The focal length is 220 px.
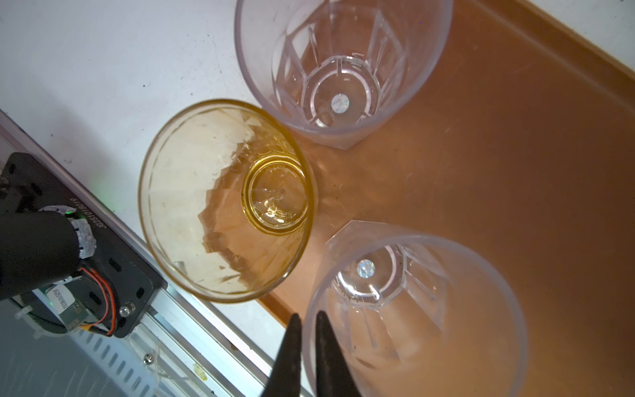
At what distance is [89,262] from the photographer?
0.695 feet

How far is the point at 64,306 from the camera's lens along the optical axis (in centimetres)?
21.3

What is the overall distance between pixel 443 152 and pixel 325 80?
0.102 meters

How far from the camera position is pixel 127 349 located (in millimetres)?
218

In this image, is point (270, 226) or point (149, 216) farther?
point (270, 226)

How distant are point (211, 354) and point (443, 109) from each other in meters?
0.275

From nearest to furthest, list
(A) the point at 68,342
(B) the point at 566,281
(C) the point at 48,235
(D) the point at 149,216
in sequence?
(D) the point at 149,216 < (B) the point at 566,281 < (C) the point at 48,235 < (A) the point at 68,342

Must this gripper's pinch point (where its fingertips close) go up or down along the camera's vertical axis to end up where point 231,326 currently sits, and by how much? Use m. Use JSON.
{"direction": "down", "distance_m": 0.059}

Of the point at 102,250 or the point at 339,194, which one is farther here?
the point at 102,250

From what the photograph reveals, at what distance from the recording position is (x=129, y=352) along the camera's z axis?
0.218m

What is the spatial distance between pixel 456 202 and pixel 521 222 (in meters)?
0.044

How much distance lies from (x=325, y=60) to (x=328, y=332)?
0.567ft

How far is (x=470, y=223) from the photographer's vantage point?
162mm

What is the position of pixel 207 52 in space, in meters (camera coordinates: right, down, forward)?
(-0.085, -0.118, 0.193)

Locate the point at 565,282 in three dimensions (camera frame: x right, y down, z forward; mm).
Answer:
(181, 55, 154)

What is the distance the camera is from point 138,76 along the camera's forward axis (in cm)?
20.6

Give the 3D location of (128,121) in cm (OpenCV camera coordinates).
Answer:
(-16.7, -6.8, 21.0)

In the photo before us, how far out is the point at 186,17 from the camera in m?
0.195

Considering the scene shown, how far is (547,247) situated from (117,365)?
382 millimetres

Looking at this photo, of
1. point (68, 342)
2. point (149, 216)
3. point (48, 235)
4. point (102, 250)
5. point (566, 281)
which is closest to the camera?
point (149, 216)

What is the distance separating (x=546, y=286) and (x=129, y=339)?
0.355 m

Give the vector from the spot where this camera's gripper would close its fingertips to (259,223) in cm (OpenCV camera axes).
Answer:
(-3.7, -3.1, 8.9)

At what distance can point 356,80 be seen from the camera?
16.8cm

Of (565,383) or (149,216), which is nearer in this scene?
(149,216)

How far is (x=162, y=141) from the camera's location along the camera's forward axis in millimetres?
102

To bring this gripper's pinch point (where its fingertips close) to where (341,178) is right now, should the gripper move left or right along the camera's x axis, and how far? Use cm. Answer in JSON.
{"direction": "right", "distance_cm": 3.0}

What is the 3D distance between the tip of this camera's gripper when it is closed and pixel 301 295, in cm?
9.6
